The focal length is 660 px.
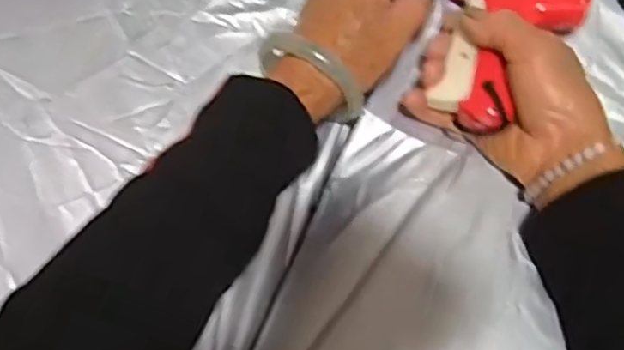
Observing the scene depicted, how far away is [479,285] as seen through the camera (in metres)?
0.363

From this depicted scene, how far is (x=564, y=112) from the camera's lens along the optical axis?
0.349 meters

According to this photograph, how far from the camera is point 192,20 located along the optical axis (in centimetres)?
42.8

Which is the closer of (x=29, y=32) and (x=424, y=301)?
(x=424, y=301)

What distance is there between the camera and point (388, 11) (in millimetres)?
389

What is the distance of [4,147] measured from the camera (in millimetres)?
371

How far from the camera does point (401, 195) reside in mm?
396

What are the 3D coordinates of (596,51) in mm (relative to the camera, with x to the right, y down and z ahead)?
(185, -80, 413)

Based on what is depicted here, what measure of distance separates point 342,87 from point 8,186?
0.601ft

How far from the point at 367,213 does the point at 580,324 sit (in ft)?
0.440

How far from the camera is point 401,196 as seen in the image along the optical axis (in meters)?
0.396

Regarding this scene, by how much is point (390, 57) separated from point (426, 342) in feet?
0.539

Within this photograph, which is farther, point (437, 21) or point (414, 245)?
point (437, 21)

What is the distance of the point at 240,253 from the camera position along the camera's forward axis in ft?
1.219

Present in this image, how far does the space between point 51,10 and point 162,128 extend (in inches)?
3.80

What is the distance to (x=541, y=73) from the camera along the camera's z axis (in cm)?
35.5

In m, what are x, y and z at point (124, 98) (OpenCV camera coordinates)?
(-0.108, -0.045, 0.398)

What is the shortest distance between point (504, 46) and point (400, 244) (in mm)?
129

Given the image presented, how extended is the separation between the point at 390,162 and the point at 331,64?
0.078 m

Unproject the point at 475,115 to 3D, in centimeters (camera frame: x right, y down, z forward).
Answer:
(9.6, -3.5, 38.4)

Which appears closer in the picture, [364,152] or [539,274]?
[539,274]
